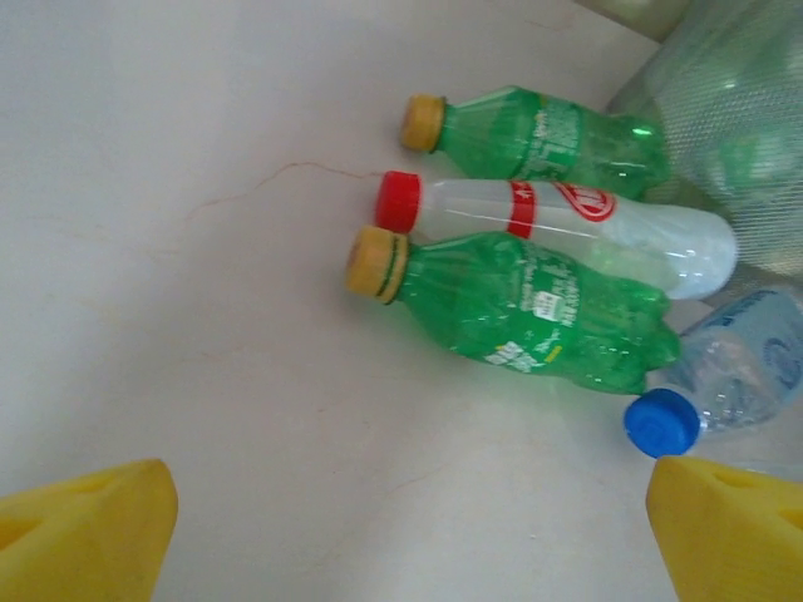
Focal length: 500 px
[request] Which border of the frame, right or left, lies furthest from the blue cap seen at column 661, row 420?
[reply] Left.
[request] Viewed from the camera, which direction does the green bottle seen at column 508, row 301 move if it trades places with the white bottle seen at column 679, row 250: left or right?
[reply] Right.
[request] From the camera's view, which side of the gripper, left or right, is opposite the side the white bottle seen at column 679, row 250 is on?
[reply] Left.
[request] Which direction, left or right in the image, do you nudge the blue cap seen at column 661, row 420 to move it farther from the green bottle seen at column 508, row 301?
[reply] Right.
